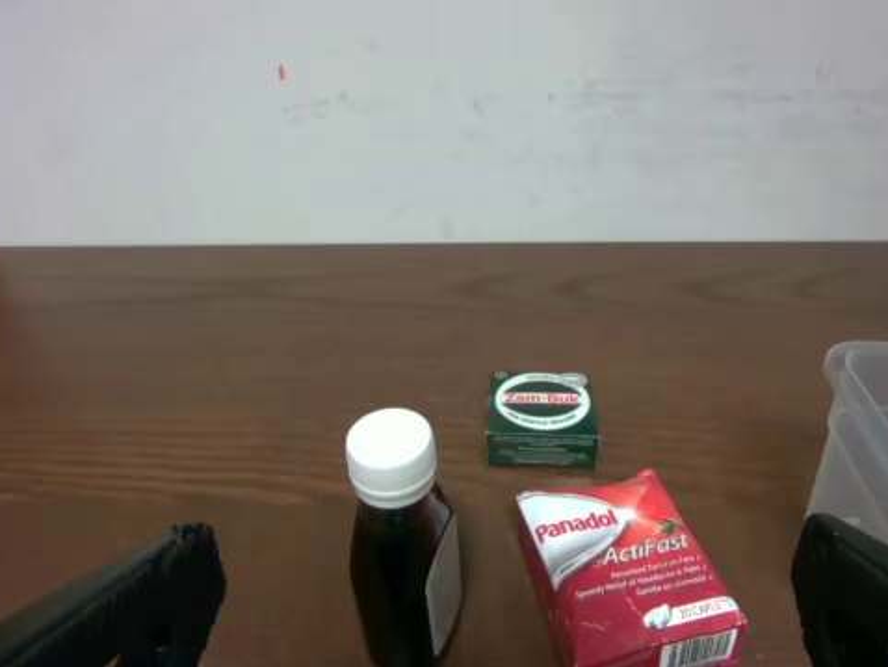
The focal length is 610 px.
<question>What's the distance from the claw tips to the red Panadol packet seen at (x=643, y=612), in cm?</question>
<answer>16.1</answer>
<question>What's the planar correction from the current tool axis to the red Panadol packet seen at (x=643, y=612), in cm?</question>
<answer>5.8 to the right, then 12.2 down</answer>
